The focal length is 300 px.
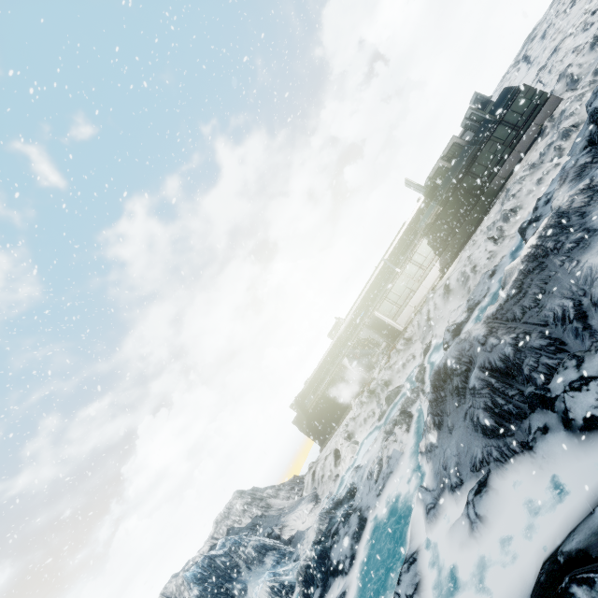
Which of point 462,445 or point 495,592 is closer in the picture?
point 495,592

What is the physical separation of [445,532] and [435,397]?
3.84 metres

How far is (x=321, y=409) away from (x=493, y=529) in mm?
22819

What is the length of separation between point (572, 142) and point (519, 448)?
17.4m

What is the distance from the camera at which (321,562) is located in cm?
1238

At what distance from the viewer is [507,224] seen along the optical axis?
17094mm

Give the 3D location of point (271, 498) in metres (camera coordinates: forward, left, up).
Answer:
(25.67, 2.37, -17.13)

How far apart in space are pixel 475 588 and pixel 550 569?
2.58m

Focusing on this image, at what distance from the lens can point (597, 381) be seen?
18.6ft

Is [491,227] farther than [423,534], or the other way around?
[491,227]

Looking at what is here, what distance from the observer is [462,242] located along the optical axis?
72.8ft

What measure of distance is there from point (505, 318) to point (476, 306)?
7089mm

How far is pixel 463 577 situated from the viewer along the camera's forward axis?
6.46 m

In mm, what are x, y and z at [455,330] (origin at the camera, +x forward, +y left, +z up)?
(15234, -7974, -1595)

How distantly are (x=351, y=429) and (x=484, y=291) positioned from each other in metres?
13.6

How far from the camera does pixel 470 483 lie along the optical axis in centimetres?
762

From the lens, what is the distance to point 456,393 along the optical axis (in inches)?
365

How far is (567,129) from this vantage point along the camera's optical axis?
15805 mm

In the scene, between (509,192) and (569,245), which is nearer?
(569,245)

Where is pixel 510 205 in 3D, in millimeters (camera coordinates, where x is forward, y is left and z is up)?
(17562, -12431, 5516)

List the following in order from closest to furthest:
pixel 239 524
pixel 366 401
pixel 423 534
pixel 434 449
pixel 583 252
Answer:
1. pixel 583 252
2. pixel 423 534
3. pixel 434 449
4. pixel 366 401
5. pixel 239 524

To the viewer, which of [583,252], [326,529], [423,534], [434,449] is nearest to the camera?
[583,252]

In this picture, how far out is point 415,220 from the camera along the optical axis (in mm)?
25266
